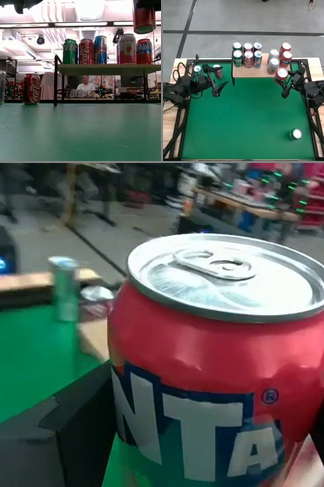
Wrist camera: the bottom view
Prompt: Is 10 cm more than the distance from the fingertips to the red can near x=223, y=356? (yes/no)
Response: Yes

